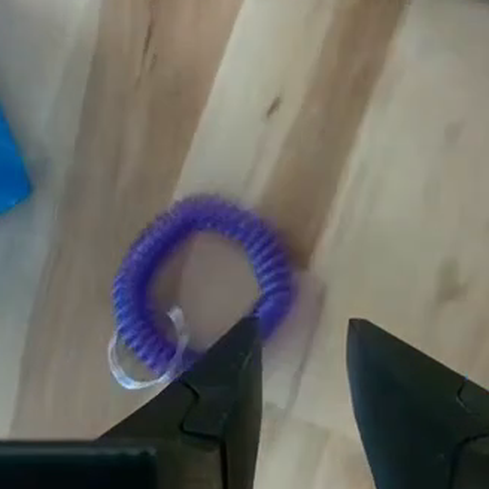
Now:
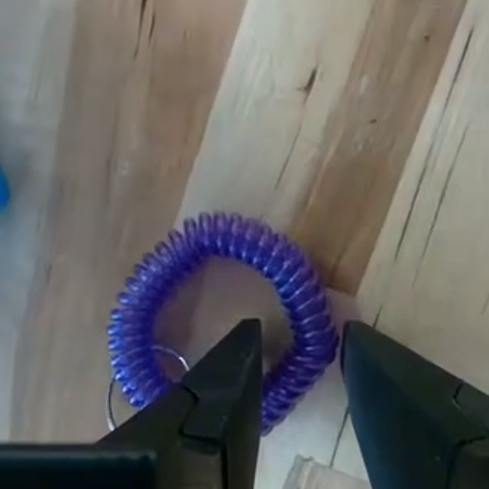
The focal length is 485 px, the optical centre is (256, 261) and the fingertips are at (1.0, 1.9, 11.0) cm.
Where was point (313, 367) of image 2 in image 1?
[275, 325]
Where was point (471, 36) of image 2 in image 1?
[391, 80]
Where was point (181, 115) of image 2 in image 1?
[172, 130]
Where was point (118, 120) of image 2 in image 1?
[123, 133]
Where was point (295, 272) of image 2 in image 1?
[263, 245]
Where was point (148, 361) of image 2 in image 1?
[147, 323]
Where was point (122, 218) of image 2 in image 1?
[123, 207]
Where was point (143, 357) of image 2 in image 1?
[142, 319]
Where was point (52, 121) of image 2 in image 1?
[70, 135]
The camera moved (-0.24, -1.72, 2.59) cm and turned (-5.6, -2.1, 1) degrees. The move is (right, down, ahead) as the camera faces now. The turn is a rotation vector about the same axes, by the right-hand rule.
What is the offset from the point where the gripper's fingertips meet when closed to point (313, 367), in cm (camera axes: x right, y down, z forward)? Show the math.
Same point in image 1: (275, 325)
Lens distortion: small
Corrected for the turn = (275, 325) rotated by (5.6, 2.1, -1) degrees = (293, 277)
Shift in y = 277 - 367 = -90 px
Pixels from centre = 277 - 261 = 16 px
Depth = (focal length × move down - pixels from centre × move ahead) / shift = (485 × (-1.72) - 16 × 2.59) / (-90) = (-834.2 - 41.44) / (-90) = -875.64 / (-90) = 9.7 cm
Right of the camera = (x - centre x) × depth / focal length = (313 - 256) × 9.7 / 485 = 1.1 cm
Down from the camera = (y - centre y) × depth / focal length = (367 - 261) × 9.7 / 485 = 2.1 cm
From the fingertips = (right, down, depth) - fingertips = (1.1, 2.1, 9.7) - (1.0, 1.9, 11.0) = (0.1, 0.2, -1.3) cm
Between the fingers? yes
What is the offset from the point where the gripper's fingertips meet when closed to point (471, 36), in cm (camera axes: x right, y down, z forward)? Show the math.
Same point in image 1: (391, 80)
Lens distortion: small
Corrected for the turn = (391, 80) rotated by (5.6, 2.1, -1) degrees = (413, 19)
Shift in x = 413 - 471 = -58 px
Pixels from centre = 413 - 256 = 157 px
Depth = (focal length × move right - pixels from centre × move ahead) / shift = (485 × (-0.24) - 157 × 2.59) / (-58) = (-116.4 - 406.63) / (-58) = -523.03 / (-58) = 9.0 cm
Right of the camera = (x - centre x) × depth / focal length = (471 - 256) × 9.0 / 485 = 4.0 cm
Down from the camera = (y - centre y) × depth / focal length = (36 - 261) × 9.0 / 485 = -4.2 cm
From the fingertips = (right, down, depth) - fingertips = (4.0, -4.2, 9.0) - (1.0, 1.9, 11.0) = (3.0, -6.1, -2.0) cm
Between the fingers? no
